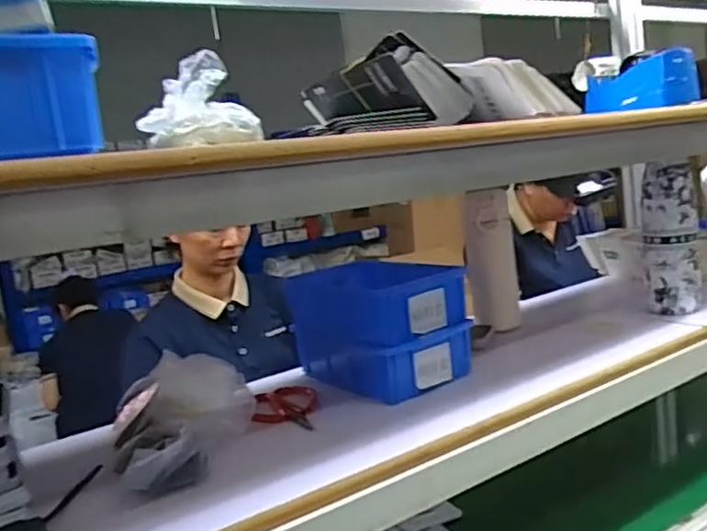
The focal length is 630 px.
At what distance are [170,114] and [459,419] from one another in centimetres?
41.4

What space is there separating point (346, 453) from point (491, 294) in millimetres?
339

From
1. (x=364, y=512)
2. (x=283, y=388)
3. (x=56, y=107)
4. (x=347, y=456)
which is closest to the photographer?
(x=56, y=107)

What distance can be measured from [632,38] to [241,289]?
35.60 inches

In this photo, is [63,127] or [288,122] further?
[288,122]

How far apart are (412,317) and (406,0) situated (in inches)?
23.53

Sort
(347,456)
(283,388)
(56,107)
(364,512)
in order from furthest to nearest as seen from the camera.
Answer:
1. (283,388)
2. (347,456)
3. (364,512)
4. (56,107)

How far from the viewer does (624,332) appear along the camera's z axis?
2.668ft

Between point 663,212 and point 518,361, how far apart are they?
0.273 meters

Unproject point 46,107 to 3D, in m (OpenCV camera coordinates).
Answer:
(-0.163, -0.084, 0.336)

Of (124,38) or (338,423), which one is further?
(124,38)

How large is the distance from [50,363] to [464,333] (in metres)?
2.130

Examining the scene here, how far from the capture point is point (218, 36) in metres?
0.837

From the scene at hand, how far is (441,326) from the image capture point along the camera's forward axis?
0.676 metres

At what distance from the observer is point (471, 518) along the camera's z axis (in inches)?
32.81

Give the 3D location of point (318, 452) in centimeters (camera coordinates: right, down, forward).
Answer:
(-3.3, 17.5, 59.3)

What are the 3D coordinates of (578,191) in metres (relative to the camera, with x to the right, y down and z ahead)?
(0.542, -0.178, 1.523)

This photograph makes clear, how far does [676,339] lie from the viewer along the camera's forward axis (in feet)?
2.438

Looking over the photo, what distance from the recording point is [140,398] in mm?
559

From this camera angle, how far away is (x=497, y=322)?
85.2 centimetres

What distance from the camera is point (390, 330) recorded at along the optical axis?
0.640 meters

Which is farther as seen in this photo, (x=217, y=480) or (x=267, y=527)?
(x=217, y=480)

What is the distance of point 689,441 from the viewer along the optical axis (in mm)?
1315
